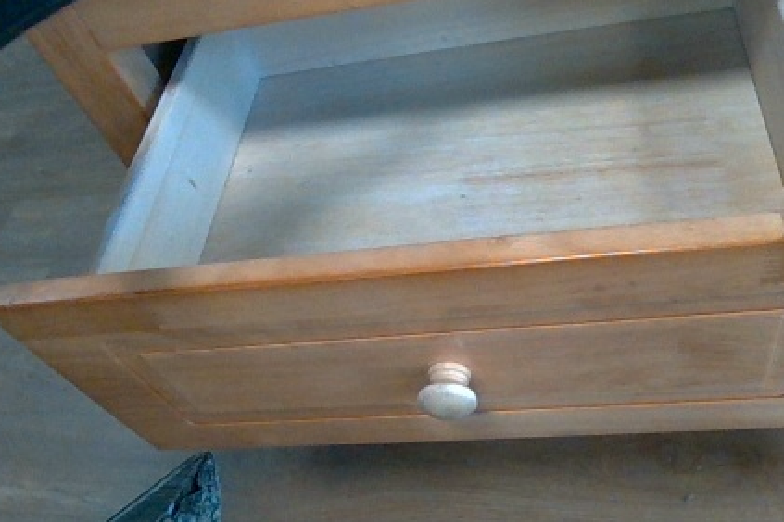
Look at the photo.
Operator: tool tip to the drawer at (484, 324), distance please
Robot: I'd put it at 18.5 cm.
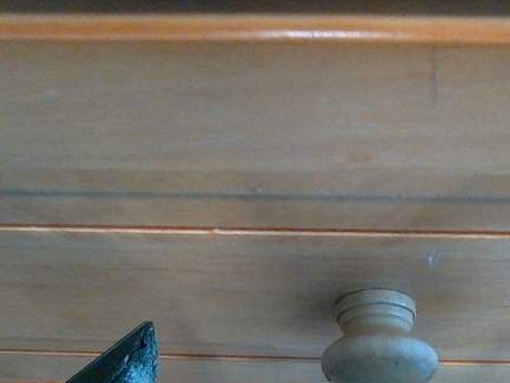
Operator: tool tip to the knob at (378, 345), distance please
Robot: I'd put it at 0.9 cm.
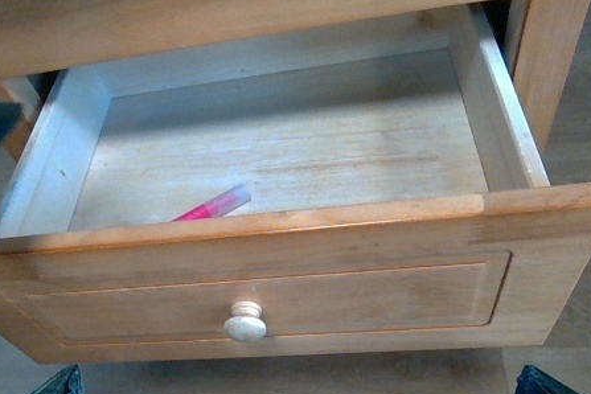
Operator: tool tip to the open drawer at (378, 287), distance please
Robot: I'd put it at 19.9 cm.
